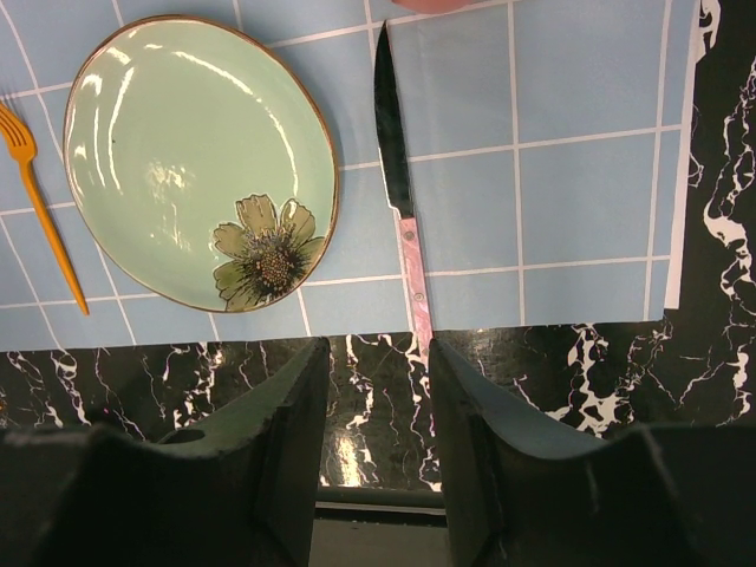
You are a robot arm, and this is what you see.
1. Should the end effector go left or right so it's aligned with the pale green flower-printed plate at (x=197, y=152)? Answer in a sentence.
Compared with the jaws, the pale green flower-printed plate is off to the left.
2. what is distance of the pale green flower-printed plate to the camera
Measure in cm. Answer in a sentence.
The camera is separated from the pale green flower-printed plate by 32.1 centimetres.
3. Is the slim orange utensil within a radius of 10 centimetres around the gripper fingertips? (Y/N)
N
